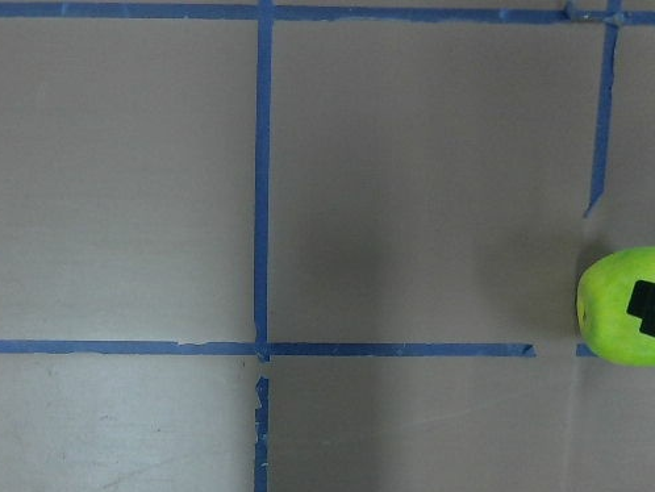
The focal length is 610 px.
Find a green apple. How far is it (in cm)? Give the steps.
Pixel: (616, 321)
Edges: (615, 253), (615, 362)
Size in the image = 362 - 253 = 109 px
Real size ≈ 7.5 cm
Depth = focal length * real size / size in the image = 610 * 7.5 / 109 = 42.0 cm
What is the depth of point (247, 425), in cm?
46.7
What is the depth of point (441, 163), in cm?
43.9
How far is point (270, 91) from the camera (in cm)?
43.3
